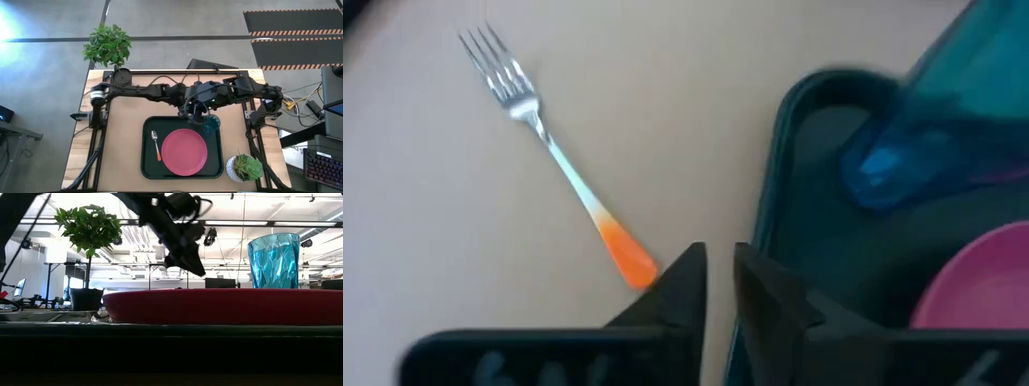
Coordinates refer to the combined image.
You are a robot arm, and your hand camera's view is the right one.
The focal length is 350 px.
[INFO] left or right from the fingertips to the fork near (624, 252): left
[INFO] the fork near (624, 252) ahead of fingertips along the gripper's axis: 102 mm
